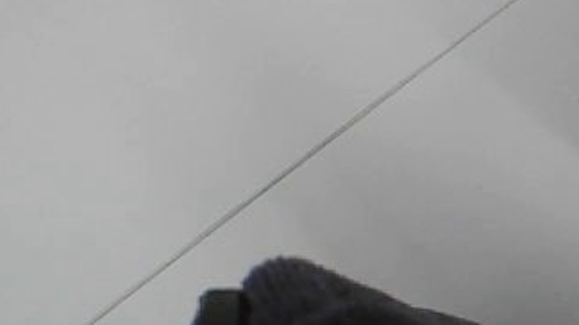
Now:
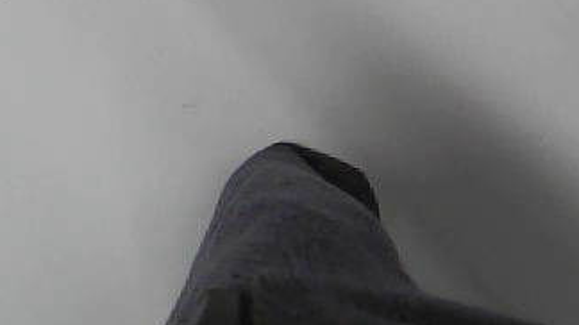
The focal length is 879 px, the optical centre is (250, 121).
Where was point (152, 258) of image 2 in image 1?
out of view
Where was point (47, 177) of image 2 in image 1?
out of view
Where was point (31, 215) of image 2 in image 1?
out of view
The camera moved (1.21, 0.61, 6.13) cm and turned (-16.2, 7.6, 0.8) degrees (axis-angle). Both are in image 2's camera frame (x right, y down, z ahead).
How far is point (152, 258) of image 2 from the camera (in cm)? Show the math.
Same point in image 1: out of view, so can't triangulate
Depth ~ 44.5 cm
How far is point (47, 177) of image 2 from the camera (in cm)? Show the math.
Same point in image 1: out of view, so can't triangulate
Depth ~ 46.5 cm
